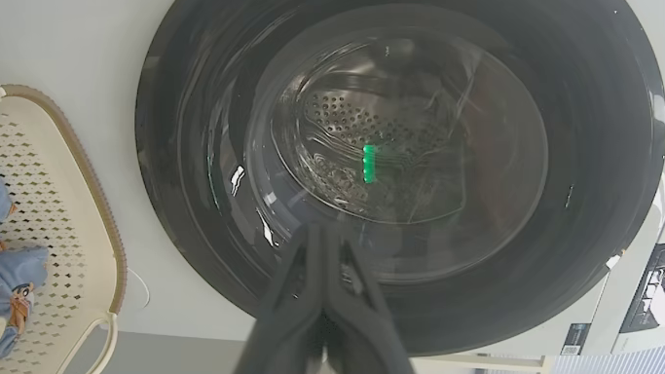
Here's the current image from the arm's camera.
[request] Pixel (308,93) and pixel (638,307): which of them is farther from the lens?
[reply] pixel (638,307)
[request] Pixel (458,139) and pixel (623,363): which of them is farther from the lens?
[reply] pixel (623,363)
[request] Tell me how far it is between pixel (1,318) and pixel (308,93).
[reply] 372 millimetres
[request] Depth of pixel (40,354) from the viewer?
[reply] 501 millimetres
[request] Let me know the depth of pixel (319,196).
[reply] 552 millimetres
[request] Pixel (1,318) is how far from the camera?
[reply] 478 millimetres
